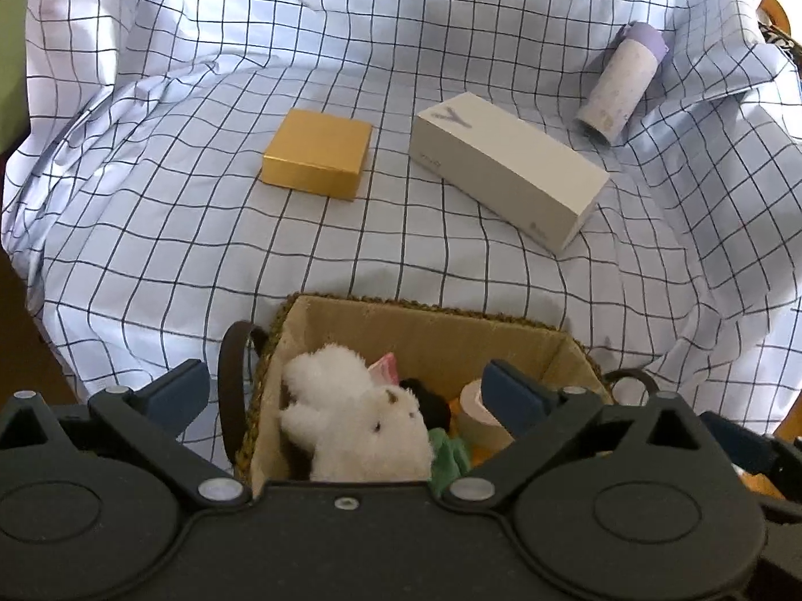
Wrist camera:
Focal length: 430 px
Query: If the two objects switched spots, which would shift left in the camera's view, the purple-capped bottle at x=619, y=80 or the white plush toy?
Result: the purple-capped bottle
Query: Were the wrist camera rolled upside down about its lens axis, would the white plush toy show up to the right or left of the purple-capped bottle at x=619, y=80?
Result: right
